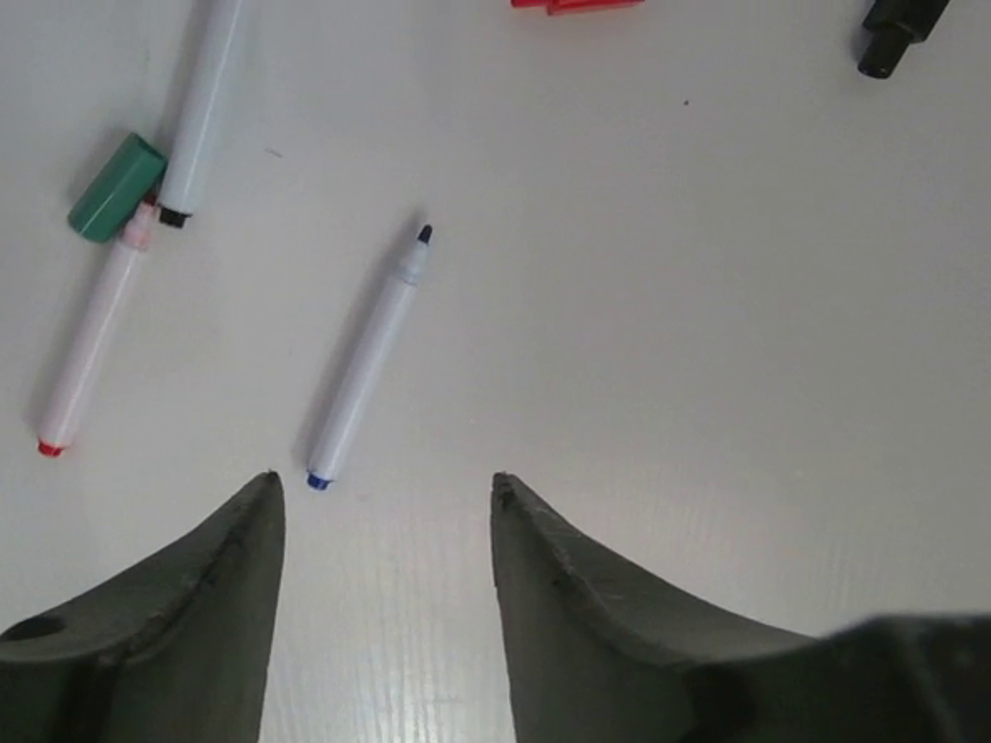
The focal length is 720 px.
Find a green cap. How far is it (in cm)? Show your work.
Location: (117, 186)
Opposite edges: (83, 236), (152, 145)
Apparent size = √((152 − 83)² + (236 − 145)²) = 114 px
Real size ≈ 3.1 cm
Distance from the camera = focal length × real size ÷ apparent size = 720 × 3.1 ÷ 114 = 19.6 cm
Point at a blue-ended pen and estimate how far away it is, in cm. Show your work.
Location: (368, 356)
Opposite edges: (312, 486), (426, 223)
Apparent size = √((426 − 312)² + (486 − 223)²) = 287 px
Real size ≈ 9.0 cm
Distance from the camera = focal length × real size ÷ apparent size = 720 × 9.0 ÷ 287 = 22.6 cm
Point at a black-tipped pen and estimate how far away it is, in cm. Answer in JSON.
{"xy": [205, 100], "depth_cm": 18.8}
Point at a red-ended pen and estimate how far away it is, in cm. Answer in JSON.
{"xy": [88, 341], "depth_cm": 21.0}
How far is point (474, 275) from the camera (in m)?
0.212
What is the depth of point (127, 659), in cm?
6.1
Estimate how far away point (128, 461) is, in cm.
22.7
